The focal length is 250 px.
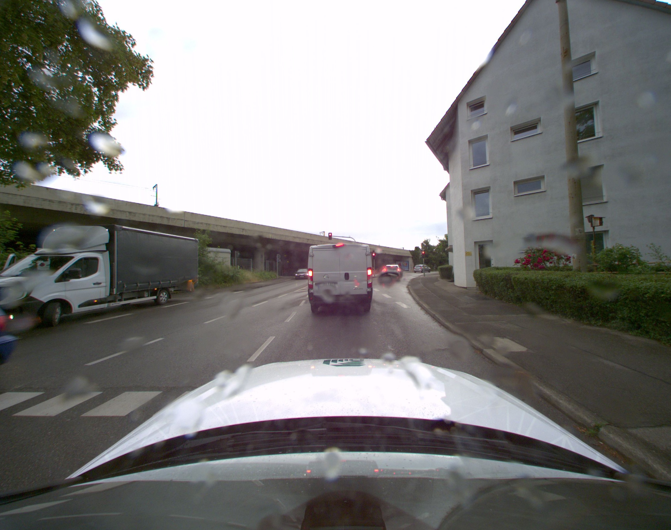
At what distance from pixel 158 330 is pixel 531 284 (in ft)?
32.6

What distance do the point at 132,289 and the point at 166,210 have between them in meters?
20.6

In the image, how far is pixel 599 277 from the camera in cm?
509

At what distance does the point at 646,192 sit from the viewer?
9.62m

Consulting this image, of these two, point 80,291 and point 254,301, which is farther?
point 254,301

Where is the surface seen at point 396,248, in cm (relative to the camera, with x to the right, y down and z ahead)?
(1474, -389, 6557)

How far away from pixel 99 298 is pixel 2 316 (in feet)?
20.1

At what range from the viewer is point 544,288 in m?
6.47

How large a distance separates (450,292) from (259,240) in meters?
31.3

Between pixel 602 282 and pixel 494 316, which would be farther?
pixel 494 316

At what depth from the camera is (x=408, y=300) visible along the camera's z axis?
10.6 meters

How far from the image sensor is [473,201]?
13430mm

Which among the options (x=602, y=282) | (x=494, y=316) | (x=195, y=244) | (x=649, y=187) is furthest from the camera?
(x=195, y=244)

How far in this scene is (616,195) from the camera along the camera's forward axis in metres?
10.1

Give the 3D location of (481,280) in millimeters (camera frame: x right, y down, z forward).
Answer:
(5958, 698, 10601)

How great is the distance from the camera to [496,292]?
9482mm

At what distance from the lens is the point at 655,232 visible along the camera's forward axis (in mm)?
9465

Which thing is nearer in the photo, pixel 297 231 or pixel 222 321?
pixel 222 321

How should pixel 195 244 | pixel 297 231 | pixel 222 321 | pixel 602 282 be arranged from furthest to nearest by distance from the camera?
1. pixel 297 231
2. pixel 195 244
3. pixel 222 321
4. pixel 602 282

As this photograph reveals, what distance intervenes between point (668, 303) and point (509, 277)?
4372 millimetres

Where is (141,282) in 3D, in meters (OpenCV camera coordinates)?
(-8.16, 0.78, 10.32)

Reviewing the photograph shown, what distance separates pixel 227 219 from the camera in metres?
31.4

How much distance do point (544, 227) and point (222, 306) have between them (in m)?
14.5
